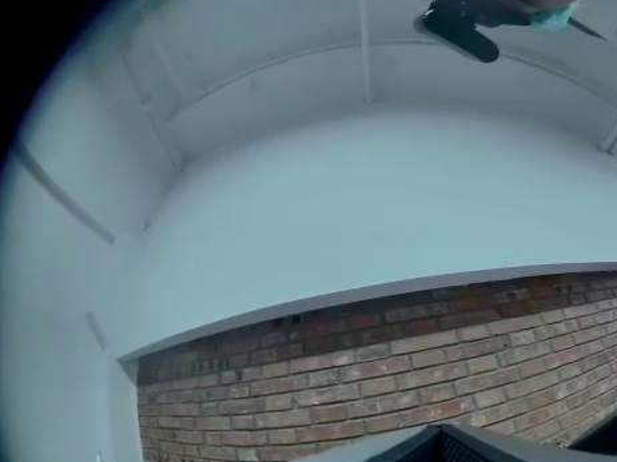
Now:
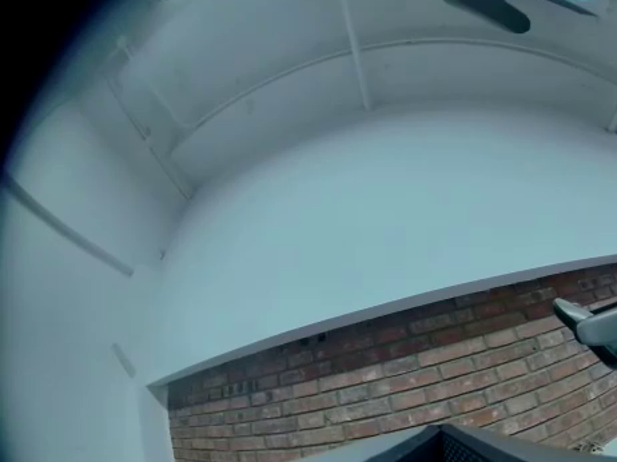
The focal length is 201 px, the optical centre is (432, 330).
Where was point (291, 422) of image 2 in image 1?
[259, 403]
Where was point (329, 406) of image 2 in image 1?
[297, 389]
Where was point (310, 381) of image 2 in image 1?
[281, 362]
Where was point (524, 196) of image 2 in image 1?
[508, 200]
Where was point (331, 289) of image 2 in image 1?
[310, 269]
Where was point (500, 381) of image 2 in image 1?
[469, 374]
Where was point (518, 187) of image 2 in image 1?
[504, 191]
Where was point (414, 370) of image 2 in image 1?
[386, 358]
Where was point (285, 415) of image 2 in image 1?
[253, 396]
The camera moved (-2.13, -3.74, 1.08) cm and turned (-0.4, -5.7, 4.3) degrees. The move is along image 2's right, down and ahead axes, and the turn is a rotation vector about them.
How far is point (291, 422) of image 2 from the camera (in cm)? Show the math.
Match in image 1: (259, 403)
Lens distortion: too large to triangulate
Depth by eye ~ 60.5 cm
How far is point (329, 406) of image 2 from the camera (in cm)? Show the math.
Match in image 1: (297, 389)
Lens distortion: too large to triangulate
Depth by eye ~ 62.3 cm
